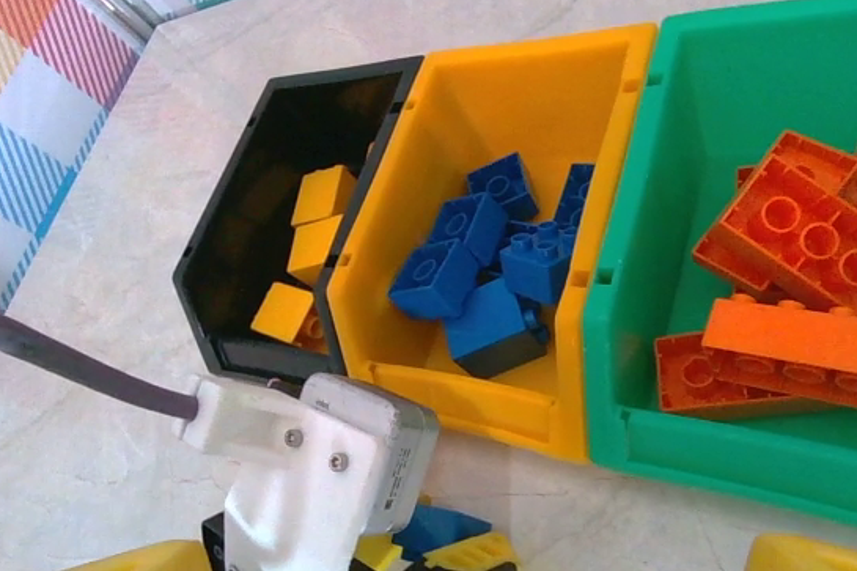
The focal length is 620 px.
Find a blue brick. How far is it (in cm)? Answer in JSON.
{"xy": [475, 217], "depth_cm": 29.8}
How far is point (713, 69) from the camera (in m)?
0.248
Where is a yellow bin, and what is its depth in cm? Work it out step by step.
Position in the image: (552, 99)
Endpoints: (448, 426), (510, 44)
Apparent span = √((510 - 448)² + (426 - 44)²) = 387 px
True span ≈ 18.1 cm
Depth = focal length × true span / apparent span = 620 × 18.1 / 387 = 29.0 cm
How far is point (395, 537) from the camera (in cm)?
26.8
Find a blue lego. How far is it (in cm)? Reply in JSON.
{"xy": [502, 178], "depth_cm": 32.9}
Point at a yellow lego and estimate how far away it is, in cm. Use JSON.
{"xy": [324, 192], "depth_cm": 38.3}
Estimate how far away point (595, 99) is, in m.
0.285
